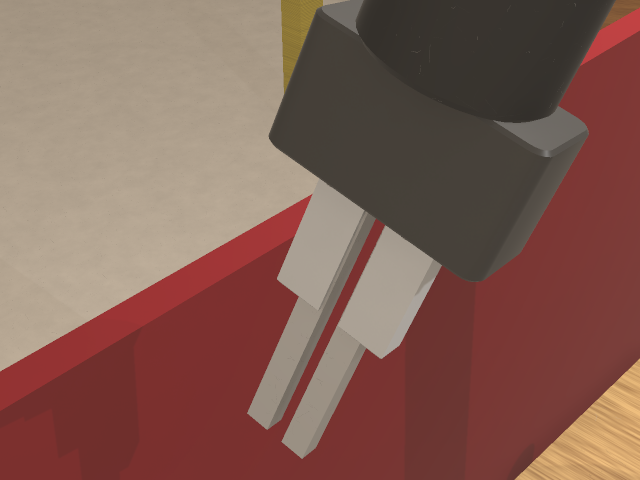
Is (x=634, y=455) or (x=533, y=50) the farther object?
(x=634, y=455)

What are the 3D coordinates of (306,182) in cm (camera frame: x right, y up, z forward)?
(-3.6, 15.4, 276.5)

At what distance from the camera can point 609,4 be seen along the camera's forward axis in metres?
0.31

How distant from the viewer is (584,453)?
2.898 ft

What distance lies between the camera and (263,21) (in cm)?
365.6

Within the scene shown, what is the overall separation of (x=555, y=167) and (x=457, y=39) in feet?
0.19

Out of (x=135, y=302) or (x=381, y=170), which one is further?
(x=135, y=302)

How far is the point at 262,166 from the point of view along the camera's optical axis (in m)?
2.83

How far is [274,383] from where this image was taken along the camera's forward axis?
1.412 feet

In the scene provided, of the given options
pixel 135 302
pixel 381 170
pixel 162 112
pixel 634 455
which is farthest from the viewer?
pixel 162 112

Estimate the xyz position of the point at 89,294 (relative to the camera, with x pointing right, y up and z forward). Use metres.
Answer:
(-0.530, -0.125, 2.373)

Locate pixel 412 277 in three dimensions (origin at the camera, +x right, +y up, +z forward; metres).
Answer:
(0.034, -0.014, 0.374)

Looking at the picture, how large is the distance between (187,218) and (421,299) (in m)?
2.27

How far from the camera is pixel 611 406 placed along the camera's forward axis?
93.0cm

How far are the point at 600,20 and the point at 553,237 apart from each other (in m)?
0.42

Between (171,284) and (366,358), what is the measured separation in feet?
0.55

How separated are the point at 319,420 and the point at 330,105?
0.14m

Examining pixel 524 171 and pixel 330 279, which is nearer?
pixel 524 171

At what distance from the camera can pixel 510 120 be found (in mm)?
323

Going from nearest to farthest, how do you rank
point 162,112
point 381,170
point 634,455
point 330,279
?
point 381,170 < point 330,279 < point 634,455 < point 162,112

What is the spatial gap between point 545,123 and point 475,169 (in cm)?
2.9

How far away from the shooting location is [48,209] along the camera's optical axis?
105.04 inches

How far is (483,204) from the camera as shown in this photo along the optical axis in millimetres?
332
